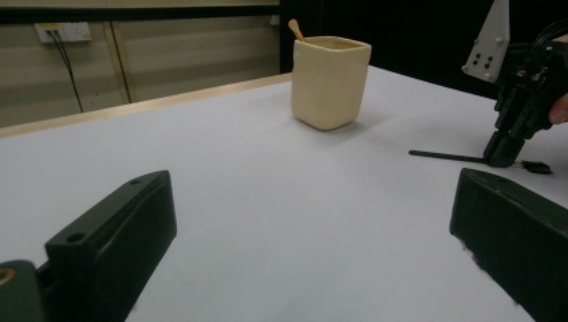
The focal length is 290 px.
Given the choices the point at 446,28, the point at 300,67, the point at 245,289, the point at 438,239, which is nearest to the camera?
the point at 245,289

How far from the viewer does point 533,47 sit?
287 millimetres

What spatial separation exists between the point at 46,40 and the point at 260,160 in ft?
4.158

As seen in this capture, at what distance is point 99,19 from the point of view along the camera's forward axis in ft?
3.020

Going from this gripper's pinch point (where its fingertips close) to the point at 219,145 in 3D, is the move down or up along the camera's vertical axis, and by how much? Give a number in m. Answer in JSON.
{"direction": "up", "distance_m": 0.027}

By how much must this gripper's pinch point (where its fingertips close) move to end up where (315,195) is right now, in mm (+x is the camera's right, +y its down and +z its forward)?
(21, 26, 173)

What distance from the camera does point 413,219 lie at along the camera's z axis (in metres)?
0.264

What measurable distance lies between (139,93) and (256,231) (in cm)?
145.0

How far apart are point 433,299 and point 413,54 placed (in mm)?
1087

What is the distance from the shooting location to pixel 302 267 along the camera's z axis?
0.214m

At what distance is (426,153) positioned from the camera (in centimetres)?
36.4

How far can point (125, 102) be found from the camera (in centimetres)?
141.5

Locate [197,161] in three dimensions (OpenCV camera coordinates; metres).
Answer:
(-0.098, 0.001, 0.328)

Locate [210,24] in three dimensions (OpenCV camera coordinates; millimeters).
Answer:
(-389, -720, 1531)

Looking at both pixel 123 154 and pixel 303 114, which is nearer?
pixel 123 154

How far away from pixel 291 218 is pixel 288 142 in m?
0.138

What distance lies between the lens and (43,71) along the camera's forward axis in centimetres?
115.0

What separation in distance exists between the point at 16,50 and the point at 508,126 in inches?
59.23

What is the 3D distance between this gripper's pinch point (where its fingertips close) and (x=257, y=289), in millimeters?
119

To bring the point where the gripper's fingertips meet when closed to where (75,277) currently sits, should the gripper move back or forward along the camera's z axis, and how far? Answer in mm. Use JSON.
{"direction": "back", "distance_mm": 56}

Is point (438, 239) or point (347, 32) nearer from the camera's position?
point (438, 239)

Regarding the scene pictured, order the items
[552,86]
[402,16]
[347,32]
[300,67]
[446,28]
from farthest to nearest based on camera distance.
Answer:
[347,32] > [402,16] > [446,28] > [300,67] > [552,86]

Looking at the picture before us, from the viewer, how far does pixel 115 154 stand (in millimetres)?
331

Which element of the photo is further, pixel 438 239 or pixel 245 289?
pixel 438 239

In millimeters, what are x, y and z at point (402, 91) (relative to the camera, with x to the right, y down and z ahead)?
(235, -138, 576)

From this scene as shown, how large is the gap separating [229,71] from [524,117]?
1605mm

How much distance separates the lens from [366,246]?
0.770 feet
